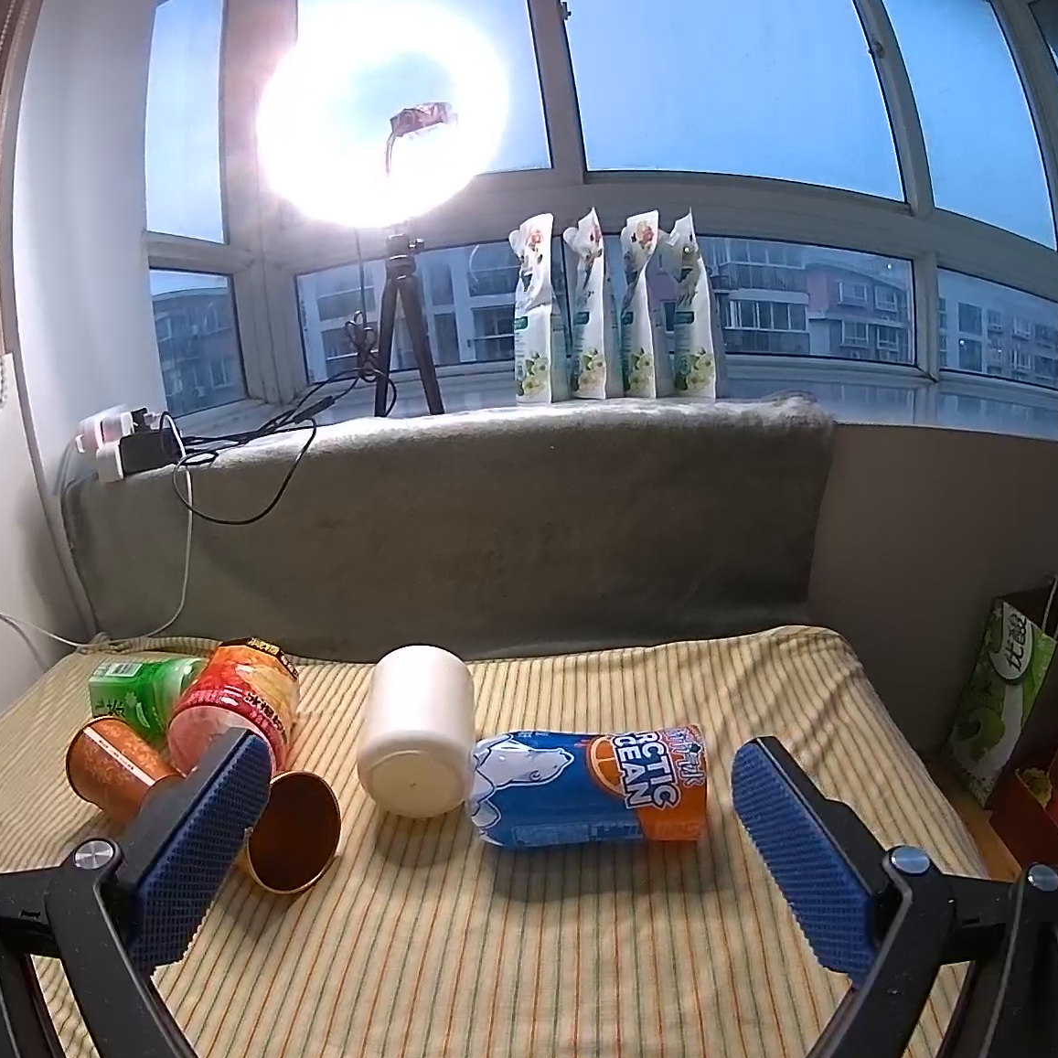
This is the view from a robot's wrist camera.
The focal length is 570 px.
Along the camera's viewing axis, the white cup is 29.1 centimetres out.
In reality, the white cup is 6.6 centimetres wide.
